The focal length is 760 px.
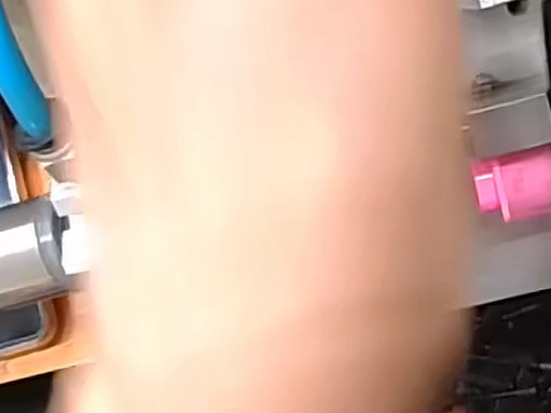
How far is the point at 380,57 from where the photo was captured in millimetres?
79

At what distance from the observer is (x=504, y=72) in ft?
0.74

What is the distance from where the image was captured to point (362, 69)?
7.8cm

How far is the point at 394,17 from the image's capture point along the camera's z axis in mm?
79

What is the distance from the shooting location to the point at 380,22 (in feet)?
0.26

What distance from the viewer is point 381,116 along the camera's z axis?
0.265 ft

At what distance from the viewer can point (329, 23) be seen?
0.244ft

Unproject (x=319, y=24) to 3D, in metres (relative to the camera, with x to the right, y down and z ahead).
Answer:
(0.005, -0.018, 0.074)

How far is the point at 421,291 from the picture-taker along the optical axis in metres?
0.09

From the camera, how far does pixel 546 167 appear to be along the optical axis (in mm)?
210

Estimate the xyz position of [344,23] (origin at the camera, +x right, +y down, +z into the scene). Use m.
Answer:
(0.007, -0.018, 0.075)
